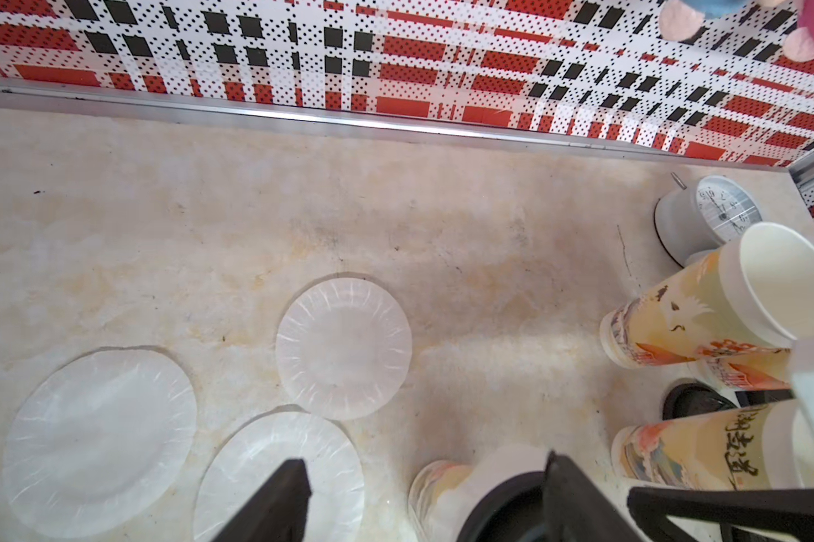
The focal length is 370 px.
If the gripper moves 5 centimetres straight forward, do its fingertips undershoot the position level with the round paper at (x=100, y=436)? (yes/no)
Yes
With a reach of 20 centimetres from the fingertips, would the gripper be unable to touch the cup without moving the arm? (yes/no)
Yes
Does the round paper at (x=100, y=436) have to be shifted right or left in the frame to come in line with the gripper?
Right
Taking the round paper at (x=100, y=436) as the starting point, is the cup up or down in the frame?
Up
